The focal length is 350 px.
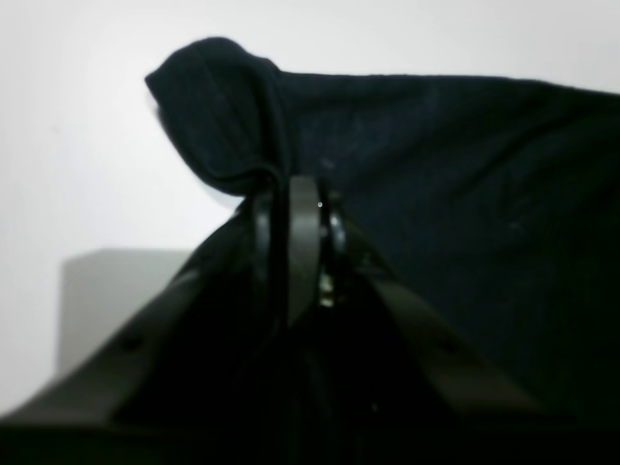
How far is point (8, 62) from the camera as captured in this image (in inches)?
4.18

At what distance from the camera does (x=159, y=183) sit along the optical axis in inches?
4.47

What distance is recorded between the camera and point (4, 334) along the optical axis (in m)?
0.10

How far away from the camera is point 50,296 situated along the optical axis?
10.0 cm

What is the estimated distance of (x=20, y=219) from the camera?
0.10 meters

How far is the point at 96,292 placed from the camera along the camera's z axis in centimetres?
10.2

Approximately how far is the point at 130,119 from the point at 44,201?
0.121ft

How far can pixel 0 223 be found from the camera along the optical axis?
9.9 centimetres

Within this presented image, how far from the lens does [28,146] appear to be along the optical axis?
0.10 meters

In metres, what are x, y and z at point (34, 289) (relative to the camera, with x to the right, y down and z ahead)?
(-0.081, 0.017, 0.099)

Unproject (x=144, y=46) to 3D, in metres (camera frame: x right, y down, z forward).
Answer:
(-0.057, -0.064, 0.118)

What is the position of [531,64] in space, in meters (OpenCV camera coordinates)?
(0.093, -0.071, 0.151)

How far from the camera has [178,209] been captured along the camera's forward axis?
0.11m
